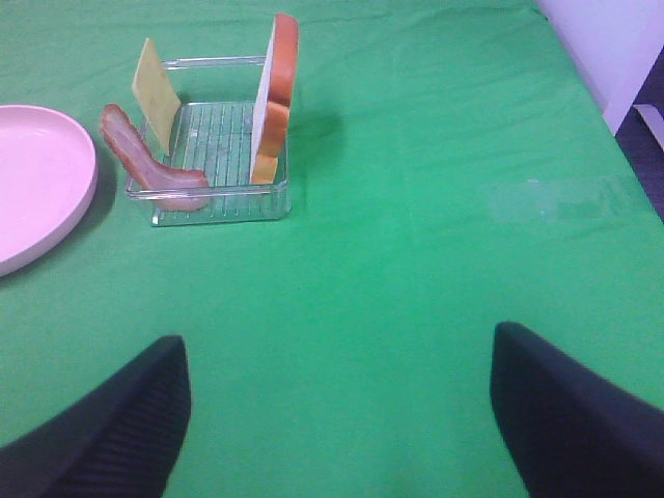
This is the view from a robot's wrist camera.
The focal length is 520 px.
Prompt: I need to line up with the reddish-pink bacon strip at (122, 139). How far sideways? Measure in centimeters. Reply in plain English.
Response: The TCP must translate sideways to align with the reddish-pink bacon strip at (122, 139), by 16.2 cm to the left.

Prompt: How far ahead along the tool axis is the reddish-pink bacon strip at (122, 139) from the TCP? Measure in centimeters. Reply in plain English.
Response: Measured along the approach axis, the fingertips are short of the reddish-pink bacon strip at (122, 139) by 32.3 cm.

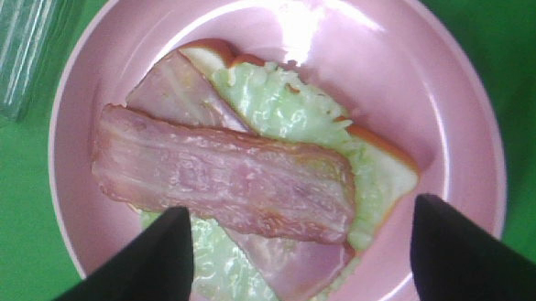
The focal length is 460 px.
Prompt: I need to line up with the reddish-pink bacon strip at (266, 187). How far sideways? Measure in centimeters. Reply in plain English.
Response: The TCP must translate sideways to align with the reddish-pink bacon strip at (266, 187), by 1.0 cm to the left.

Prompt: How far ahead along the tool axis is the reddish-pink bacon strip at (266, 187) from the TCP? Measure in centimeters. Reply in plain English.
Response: Measured along the approach axis, the fingertips are short of the reddish-pink bacon strip at (266, 187) by 7.4 cm.

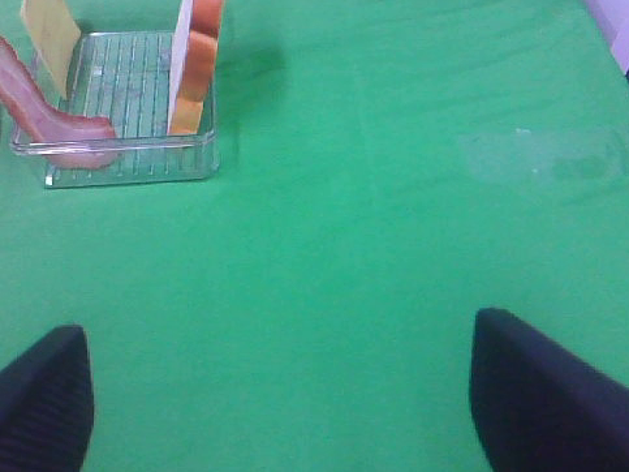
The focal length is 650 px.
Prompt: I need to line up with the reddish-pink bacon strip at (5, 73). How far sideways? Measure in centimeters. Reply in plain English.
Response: The TCP must translate sideways to align with the reddish-pink bacon strip at (5, 73), by 16.4 cm to the left.

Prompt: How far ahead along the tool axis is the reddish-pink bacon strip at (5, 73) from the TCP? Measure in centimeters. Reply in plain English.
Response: Measured along the approach axis, the fingertips are short of the reddish-pink bacon strip at (5, 73) by 32.3 cm.

